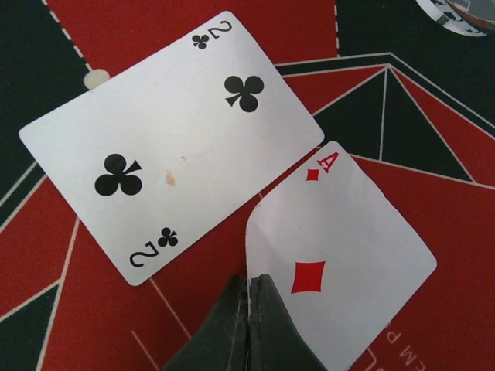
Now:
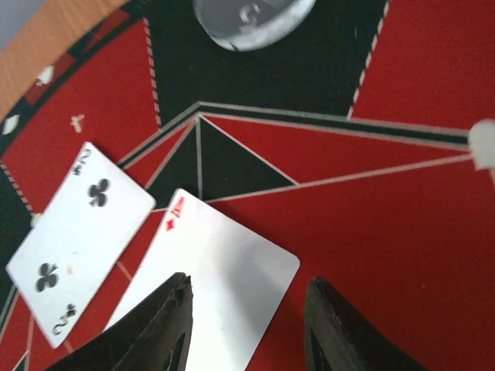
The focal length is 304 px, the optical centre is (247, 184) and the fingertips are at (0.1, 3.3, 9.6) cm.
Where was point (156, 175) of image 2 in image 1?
[326, 105]
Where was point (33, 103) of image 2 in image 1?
out of view
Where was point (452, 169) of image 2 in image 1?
out of view
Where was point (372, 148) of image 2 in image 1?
out of view
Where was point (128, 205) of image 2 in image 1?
[290, 127]
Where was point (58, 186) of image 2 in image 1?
[156, 48]
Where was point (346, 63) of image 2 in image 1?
out of view
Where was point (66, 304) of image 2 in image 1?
[159, 226]
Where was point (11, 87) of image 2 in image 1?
out of view
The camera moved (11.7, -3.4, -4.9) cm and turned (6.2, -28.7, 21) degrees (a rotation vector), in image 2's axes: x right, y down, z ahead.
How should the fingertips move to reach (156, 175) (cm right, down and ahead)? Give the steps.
Same point in image 1: (326, 105)
Lens distortion: small
Without the rotation = (326, 105) rotated by (-6.2, 28.7, -21) degrees = (480, 61)
Parallax in x = 480 − 156 = 324 px
Pixels from centre = 480 − 247 = 233 px
Depth = (focal length × move right − pixels from centre × move ahead) / parallax = (304 × 11.7 − 233 × (-4.9)) / 324 = (3556.8 − (-1141.7)) / 324 = 4698.5 / 324 = 14.5 cm
Right of the camera = (x − centre x) × depth / focal length = (156 − 247) × 14.5 / 304 = -4.3 cm
Down from the camera = (y − centre y) × depth / focal length = (175 − 184) × 14.5 / 304 = -0.4 cm
Offset = (right, down, depth) − fingertips = (-4.3, -0.4, 14.5) − (0.1, 3.3, 9.6) = (-4.4, -3.7, 4.9) cm
Would the fingertips close on that exact spot? no
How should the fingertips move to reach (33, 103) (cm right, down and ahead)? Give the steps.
Same point in image 1: out of view, so can't triangulate
Estimated depth ≈ 20.1 cm
Right of the camera ≈ -14.3 cm
Down from the camera ≈ -5.4 cm
Offset = (right, down, depth) − fingertips = (-14.3, -5.4, 20.1) − (0.1, 3.3, 9.6) = (-14.4, -8.7, 10.5) cm
Would the fingertips close on that exact spot? no
